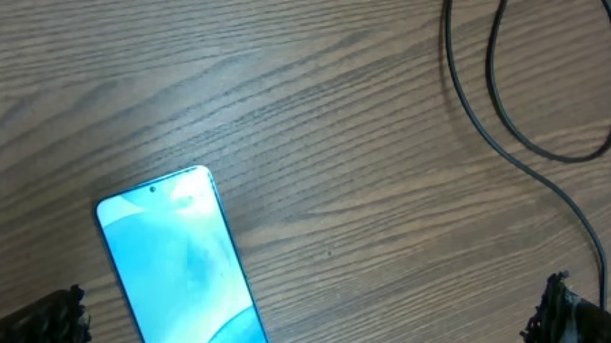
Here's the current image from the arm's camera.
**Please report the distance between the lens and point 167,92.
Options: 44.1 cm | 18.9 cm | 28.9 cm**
28.9 cm

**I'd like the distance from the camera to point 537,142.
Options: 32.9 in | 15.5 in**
15.5 in

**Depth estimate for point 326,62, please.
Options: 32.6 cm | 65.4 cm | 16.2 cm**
32.6 cm

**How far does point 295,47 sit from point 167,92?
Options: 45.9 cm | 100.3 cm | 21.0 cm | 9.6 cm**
9.6 cm

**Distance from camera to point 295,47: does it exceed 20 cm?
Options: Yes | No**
Yes

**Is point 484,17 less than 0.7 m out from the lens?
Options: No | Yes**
Yes

